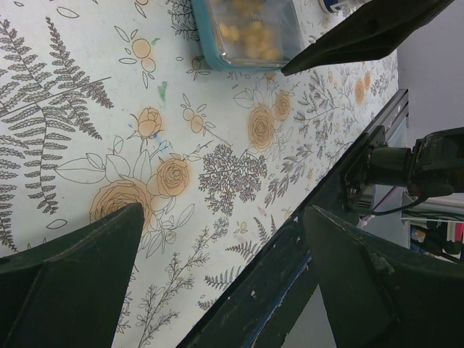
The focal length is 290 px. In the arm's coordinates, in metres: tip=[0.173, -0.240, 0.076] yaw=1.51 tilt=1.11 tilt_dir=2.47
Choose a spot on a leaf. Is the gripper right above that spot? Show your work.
Leaf: at (77, 170)
Spot straight below the gripper: (159, 200)
Offset right in the picture: about -0.050 m
Offset up in the picture: about 0.021 m
Picture right, in the arm's axes = (cos(yaw), sin(yaw)) = (cos(1.51), sin(1.51)) = (0.061, 0.998)
Picture up, in the arm's axes = (-sin(yaw), cos(yaw)) = (-0.998, 0.061)
Move = offset right * picture right + offset up * picture up = -0.050 * (0.061, 0.998) + 0.021 * (-0.998, 0.061) = (-0.024, -0.049) m
Target = tip + move = (0.173, -0.240) + (-0.024, -0.049) = (0.149, -0.289) m
Length of the move = sqrt((-0.024)^2 + (-0.049)^2) = 0.055 m
Lined up (within 0.02 m)? 0.055 >= 0.02, so no
